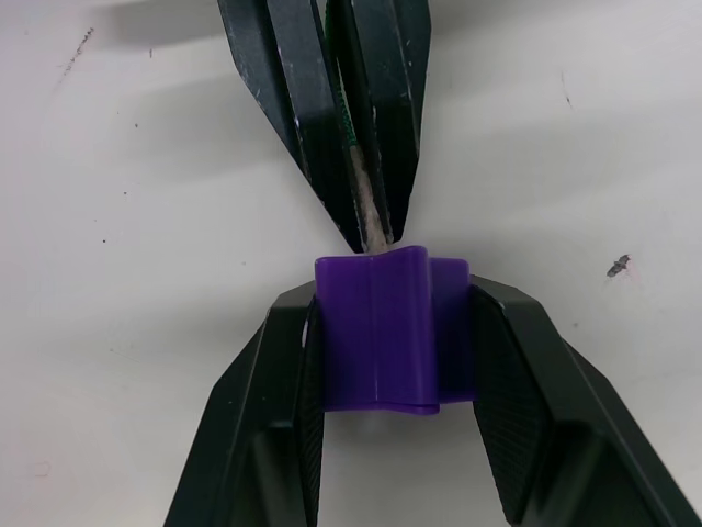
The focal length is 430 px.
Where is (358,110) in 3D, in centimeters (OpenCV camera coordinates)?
(0.1, -3.1, 8.8)

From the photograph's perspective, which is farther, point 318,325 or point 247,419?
point 318,325

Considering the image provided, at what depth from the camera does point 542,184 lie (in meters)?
0.11

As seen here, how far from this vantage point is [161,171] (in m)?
0.11

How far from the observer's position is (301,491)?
2.57 inches

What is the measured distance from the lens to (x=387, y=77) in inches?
3.19

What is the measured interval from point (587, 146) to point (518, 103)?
2.1 centimetres

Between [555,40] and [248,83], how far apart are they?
87 mm

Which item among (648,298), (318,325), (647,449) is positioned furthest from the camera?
(648,298)

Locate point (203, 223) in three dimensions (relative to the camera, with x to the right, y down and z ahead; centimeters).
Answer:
(-3.7, -0.9, 10.7)

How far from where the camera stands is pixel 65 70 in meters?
0.12

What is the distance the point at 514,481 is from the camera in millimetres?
66

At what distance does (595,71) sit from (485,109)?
0.03 m

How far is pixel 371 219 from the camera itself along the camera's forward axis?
9.7 cm

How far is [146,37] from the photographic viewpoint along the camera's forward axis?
0.12 meters

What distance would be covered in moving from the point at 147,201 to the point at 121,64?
4.1cm

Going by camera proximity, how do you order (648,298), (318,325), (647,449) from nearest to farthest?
(647,449) → (318,325) → (648,298)

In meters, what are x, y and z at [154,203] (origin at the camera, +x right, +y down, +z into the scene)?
(-0.050, -0.014, 0.108)

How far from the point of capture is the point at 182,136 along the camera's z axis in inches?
4.38

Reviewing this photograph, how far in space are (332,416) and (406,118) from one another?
65 mm

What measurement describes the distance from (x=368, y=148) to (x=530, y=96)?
5.4 cm

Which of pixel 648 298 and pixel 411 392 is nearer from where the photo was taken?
pixel 411 392

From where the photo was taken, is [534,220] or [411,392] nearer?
[411,392]
